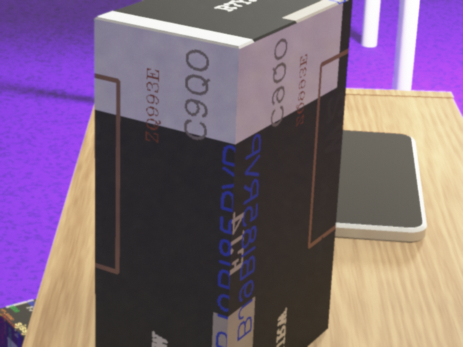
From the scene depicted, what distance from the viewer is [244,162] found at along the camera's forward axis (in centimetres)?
45.9

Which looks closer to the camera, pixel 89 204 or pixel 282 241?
pixel 282 241

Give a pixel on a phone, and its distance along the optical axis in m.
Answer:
[380, 189], 0.692 m

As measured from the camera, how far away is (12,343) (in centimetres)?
101.6

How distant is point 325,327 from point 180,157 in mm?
133

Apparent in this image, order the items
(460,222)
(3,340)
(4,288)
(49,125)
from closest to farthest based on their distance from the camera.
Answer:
(460,222) → (3,340) → (4,288) → (49,125)

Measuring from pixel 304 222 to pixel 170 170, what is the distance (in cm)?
7.2

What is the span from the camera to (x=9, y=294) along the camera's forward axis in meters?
1.392

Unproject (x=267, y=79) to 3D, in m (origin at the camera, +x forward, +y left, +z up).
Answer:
(0.460, -0.013, 0.034)

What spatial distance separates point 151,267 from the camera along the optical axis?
1.600 feet

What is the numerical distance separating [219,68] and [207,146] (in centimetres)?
3.0

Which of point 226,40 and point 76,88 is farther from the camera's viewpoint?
point 76,88

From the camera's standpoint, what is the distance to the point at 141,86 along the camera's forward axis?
46.4 centimetres

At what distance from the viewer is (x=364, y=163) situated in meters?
0.726

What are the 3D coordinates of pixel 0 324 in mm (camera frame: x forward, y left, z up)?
(1031, 184, -121)

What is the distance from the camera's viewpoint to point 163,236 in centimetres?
48.0

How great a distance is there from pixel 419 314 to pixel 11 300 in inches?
34.04

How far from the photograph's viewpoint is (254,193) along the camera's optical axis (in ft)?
1.546
